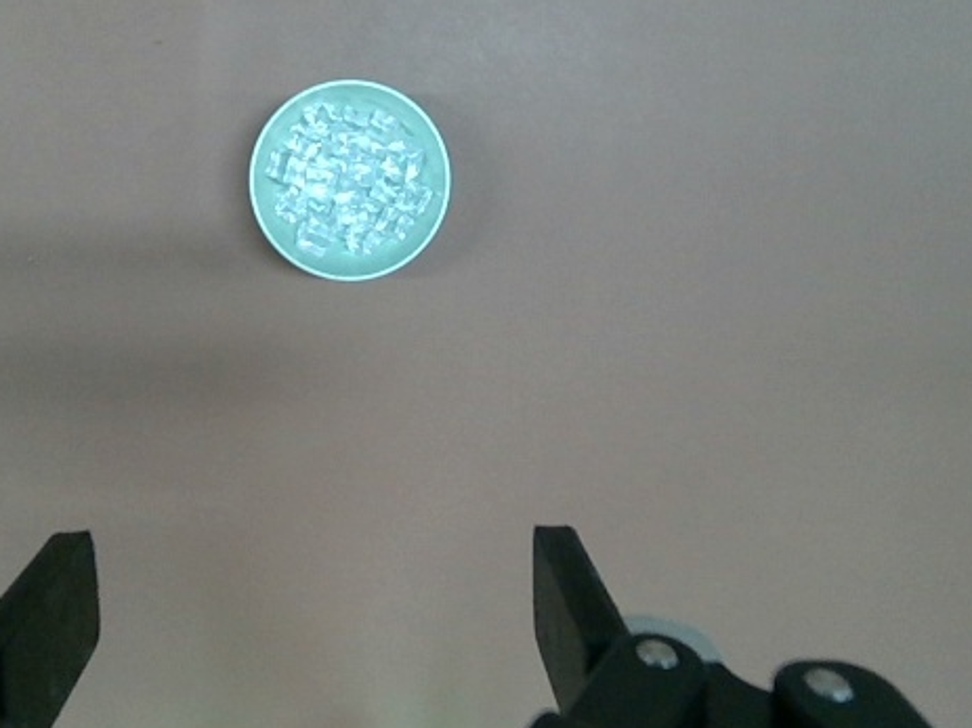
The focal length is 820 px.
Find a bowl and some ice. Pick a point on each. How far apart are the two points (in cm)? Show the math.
Bowl: at (263, 185), depth ≈ 56.2 cm
Ice: at (353, 175), depth ≈ 57.3 cm
Gap in the image plane ≈ 6.3 cm
Depth gap = 57.3 - 56.2 = 1.1 cm
Distance = √(gap in the image plane² + depth gap²) = √(6.3² + 1.1²) = 6.4 cm
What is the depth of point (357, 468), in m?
0.63
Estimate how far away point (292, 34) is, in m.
0.58
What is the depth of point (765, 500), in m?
0.65
